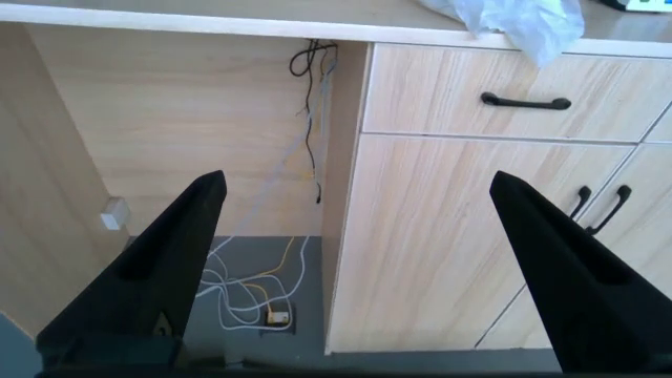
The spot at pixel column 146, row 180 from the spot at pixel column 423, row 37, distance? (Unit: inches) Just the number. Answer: 39.2
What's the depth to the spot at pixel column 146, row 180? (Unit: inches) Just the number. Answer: 43.1
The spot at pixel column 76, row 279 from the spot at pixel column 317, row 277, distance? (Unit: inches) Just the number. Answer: 28.7
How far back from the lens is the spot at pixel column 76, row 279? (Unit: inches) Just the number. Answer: 39.7
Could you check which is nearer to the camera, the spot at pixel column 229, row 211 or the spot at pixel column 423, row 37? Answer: spot at pixel column 423, row 37
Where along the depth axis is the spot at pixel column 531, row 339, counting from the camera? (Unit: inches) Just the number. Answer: 40.7
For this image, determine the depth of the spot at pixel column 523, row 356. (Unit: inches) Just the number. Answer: 42.1
